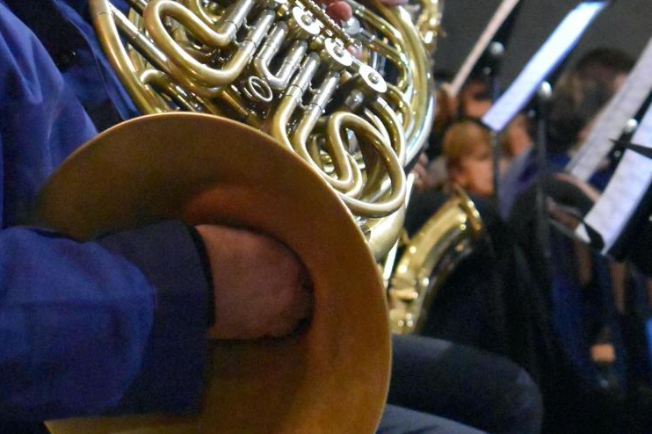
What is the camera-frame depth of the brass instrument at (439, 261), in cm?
314.6
